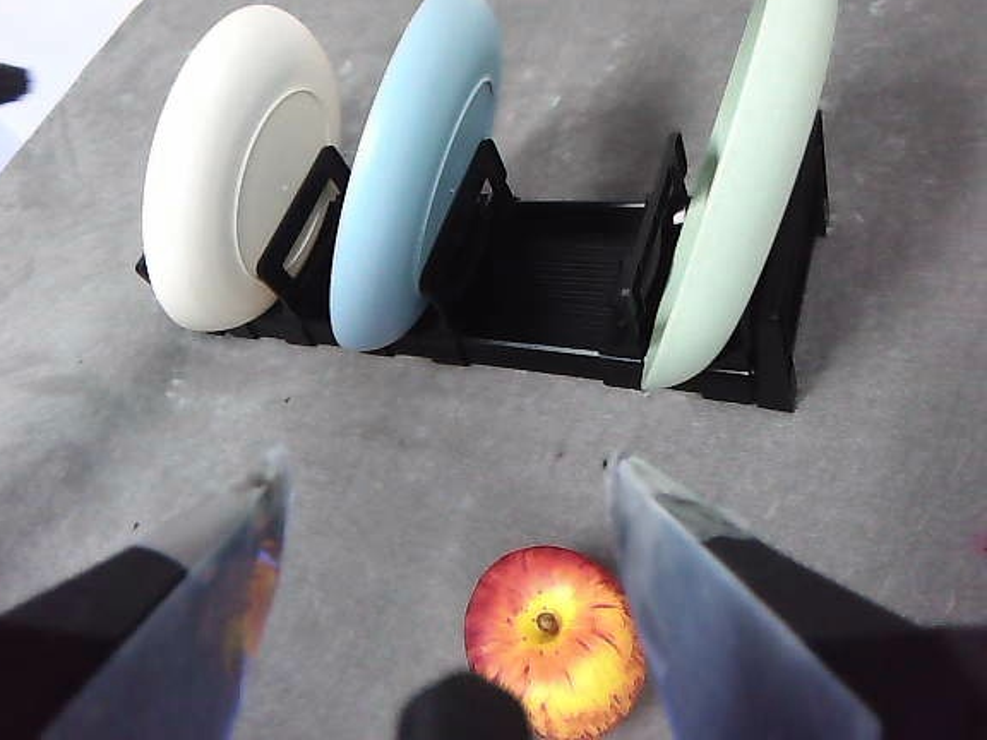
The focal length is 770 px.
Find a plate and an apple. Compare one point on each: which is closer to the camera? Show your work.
Plate: at (251, 113), depth: about 41.5 cm
Apple: at (550, 629), depth: about 29.6 cm
Depths: 29.6 < 41.5
Answer: apple
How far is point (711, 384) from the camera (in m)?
0.375
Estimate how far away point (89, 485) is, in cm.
52.4
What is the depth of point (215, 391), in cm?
52.9
